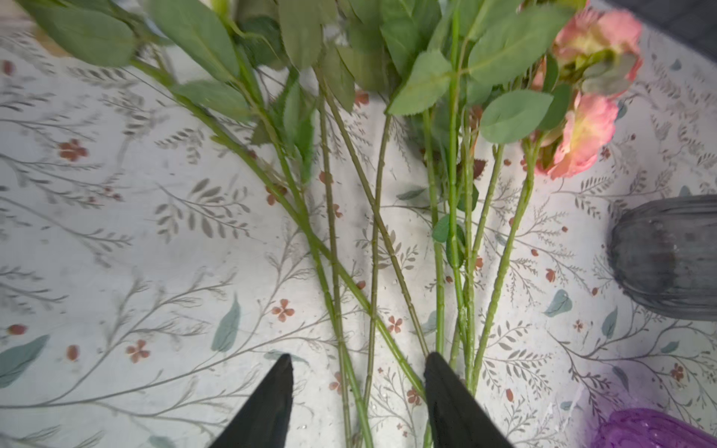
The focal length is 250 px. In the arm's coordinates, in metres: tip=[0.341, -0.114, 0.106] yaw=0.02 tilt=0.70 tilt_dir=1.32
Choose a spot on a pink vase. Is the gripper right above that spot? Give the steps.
Pink vase: at (636, 428)
Going straight down, the gripper lands at: (328, 327)
Error right in the picture ≈ 0.242 m
Error up in the picture ≈ -0.078 m
Picture right, in the arm's axes = (cos(yaw), sin(yaw)) = (cos(0.02), sin(0.02)) = (1.000, 0.020)
Picture up, in the arm's axes = (-sin(yaw), cos(yaw)) = (-0.020, 1.000)
Move = error right * picture right + error up * picture up = 0.242 * (1.000, 0.020) + (-0.078) * (-0.020, 1.000) = (0.244, -0.073) m
Goal = tip + move = (0.341, -0.114) + (0.244, -0.073) = (0.585, -0.187) m
Length of the move = sqrt(0.244^2 + (-0.073)^2) = 0.255 m
Lined up (within 0.02 m)? 0.255 >= 0.02, so no
